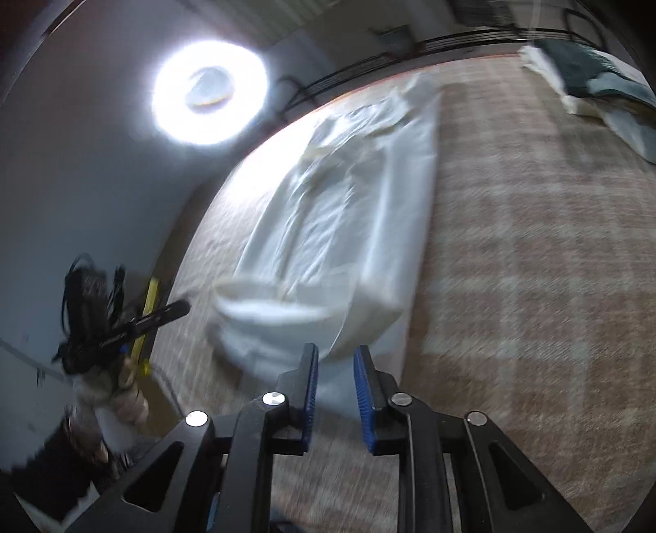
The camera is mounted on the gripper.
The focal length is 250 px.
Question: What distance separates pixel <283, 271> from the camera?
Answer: 23.8 centimeters

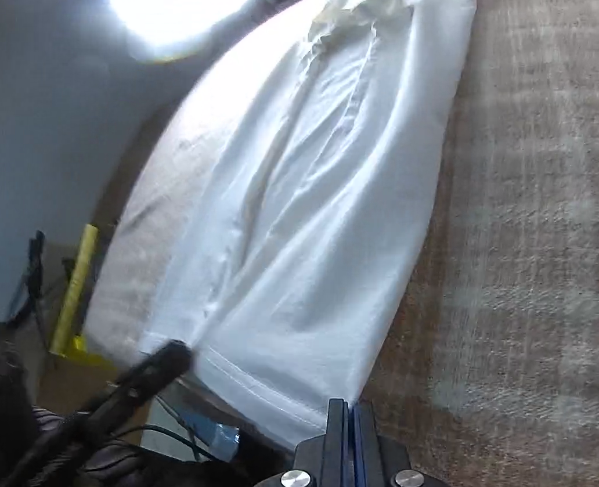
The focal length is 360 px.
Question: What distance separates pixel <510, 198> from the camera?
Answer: 14.8 centimeters

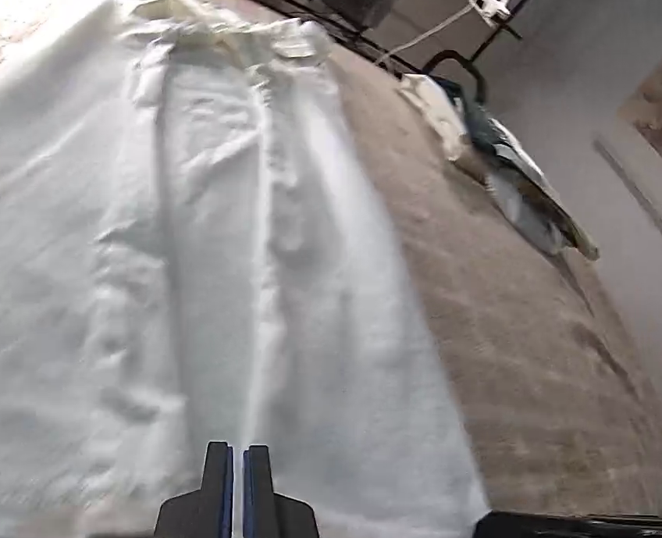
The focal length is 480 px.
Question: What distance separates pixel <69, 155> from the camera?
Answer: 17.4 centimeters

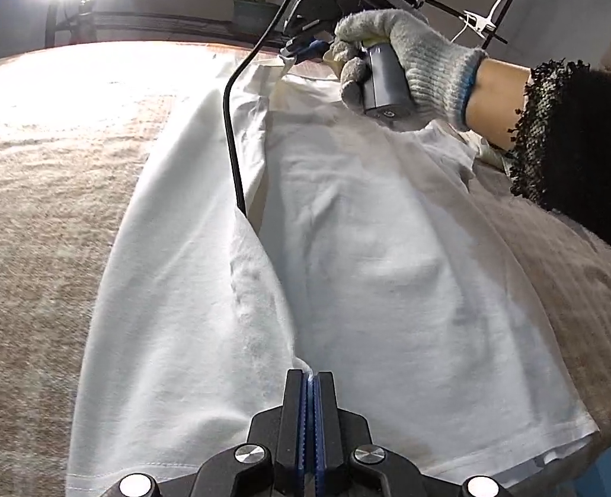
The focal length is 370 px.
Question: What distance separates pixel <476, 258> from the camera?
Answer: 25.3 centimeters

